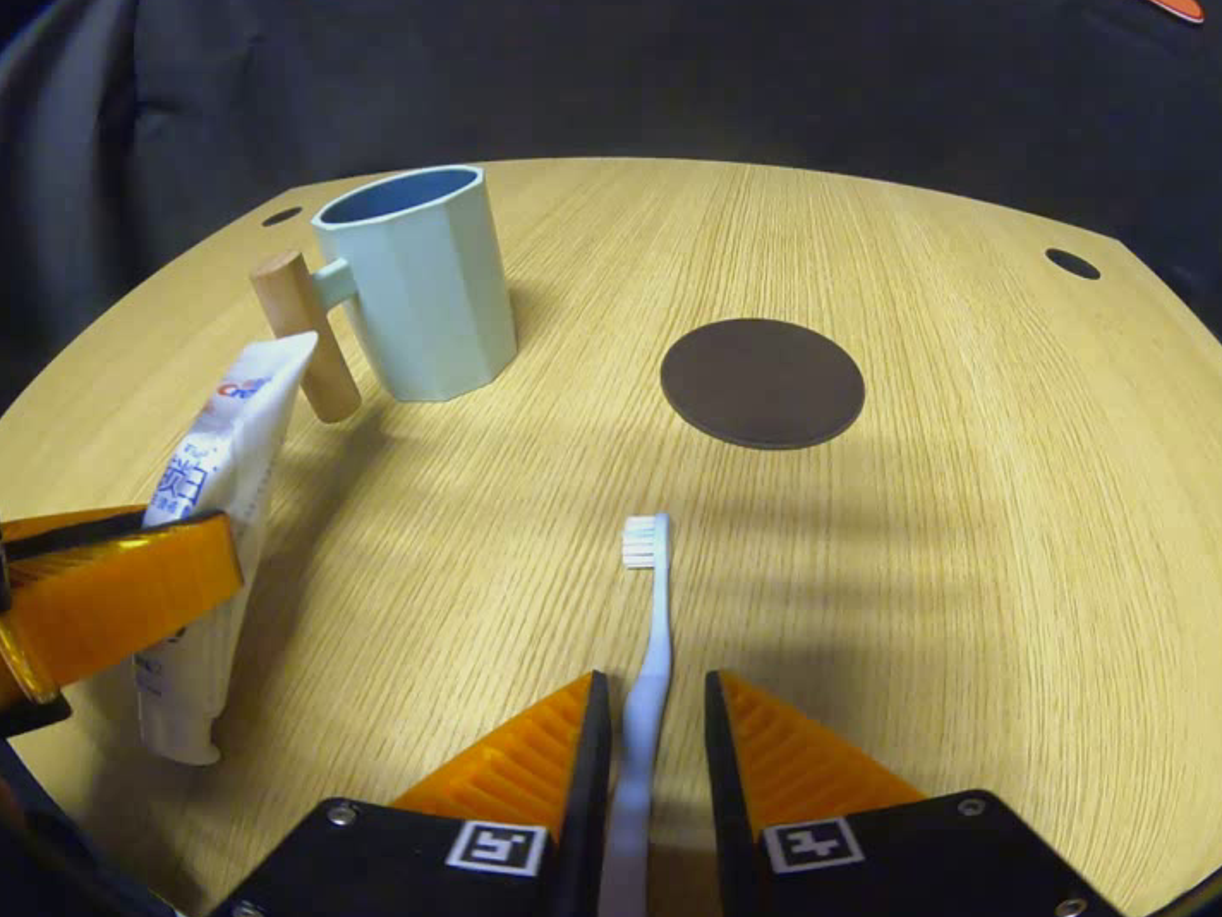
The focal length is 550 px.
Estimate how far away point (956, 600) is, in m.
0.150
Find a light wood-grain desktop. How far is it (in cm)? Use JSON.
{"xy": [1003, 552], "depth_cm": 16.1}
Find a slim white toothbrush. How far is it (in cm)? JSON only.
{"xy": [646, 672], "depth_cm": 13.7}
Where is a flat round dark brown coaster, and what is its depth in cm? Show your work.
Position in the image: (762, 383)
Edges: (661, 384), (864, 384)
Size in the image = 864 - 661 = 203 px
True size ≈ 8.7 cm
Distance = focal length * true size / size in the image = 550 * 8.7 / 203 = 23.6 cm
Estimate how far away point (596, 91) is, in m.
0.439
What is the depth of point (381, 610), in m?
0.153
